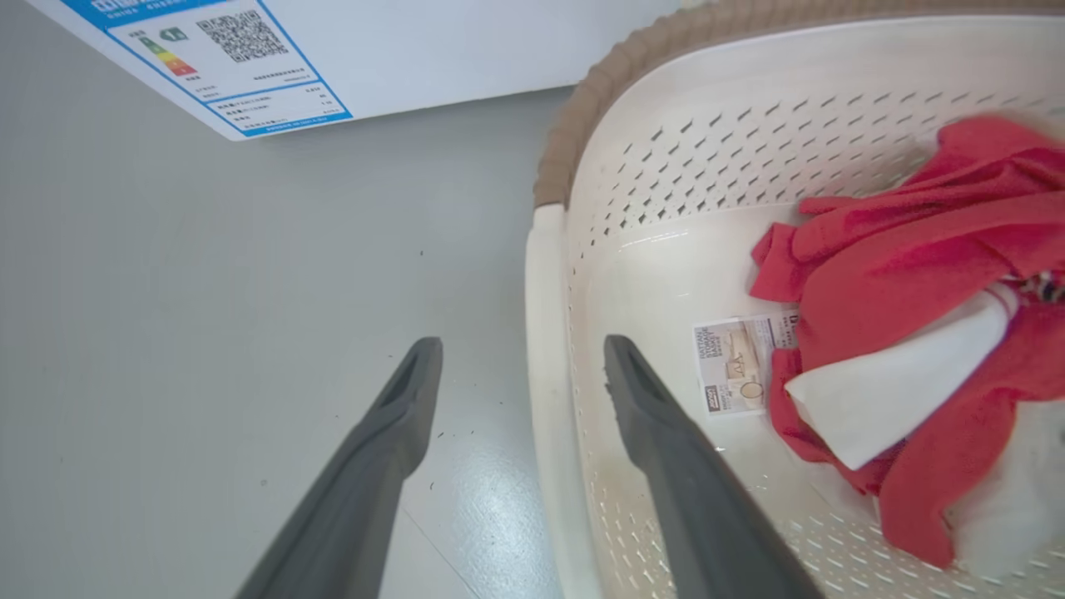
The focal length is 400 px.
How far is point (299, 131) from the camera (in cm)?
27.1
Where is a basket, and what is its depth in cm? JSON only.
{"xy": [760, 105], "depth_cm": 16.1}
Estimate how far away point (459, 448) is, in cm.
24.7
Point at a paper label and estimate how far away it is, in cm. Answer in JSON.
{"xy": [737, 342], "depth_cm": 24.5}
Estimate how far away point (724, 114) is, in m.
0.163
